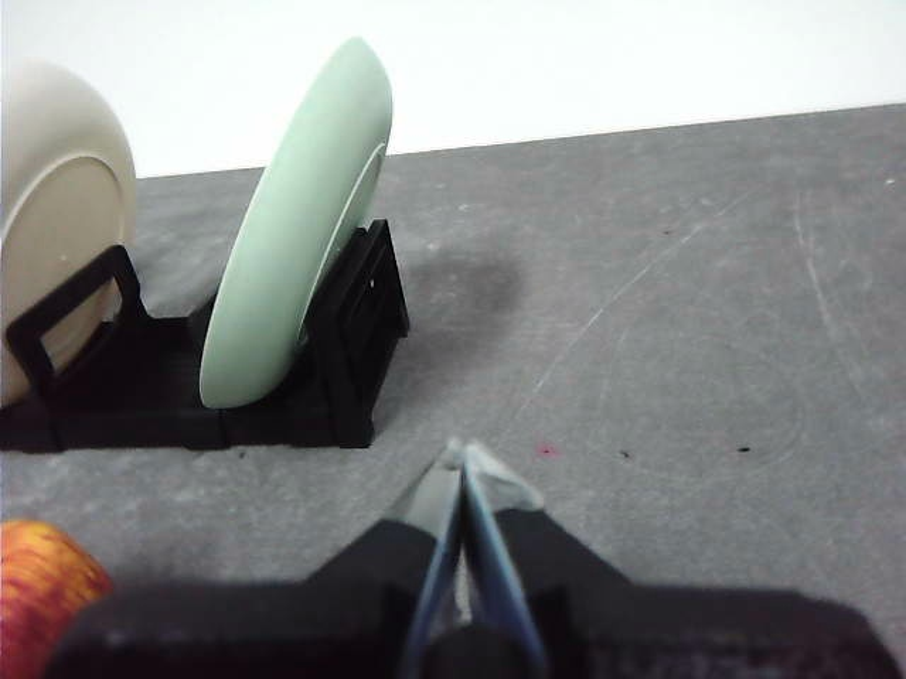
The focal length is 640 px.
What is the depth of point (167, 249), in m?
0.598
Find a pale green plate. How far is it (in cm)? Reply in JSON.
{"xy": [289, 227], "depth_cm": 24.3}
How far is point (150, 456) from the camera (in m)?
0.347
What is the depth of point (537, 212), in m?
0.557
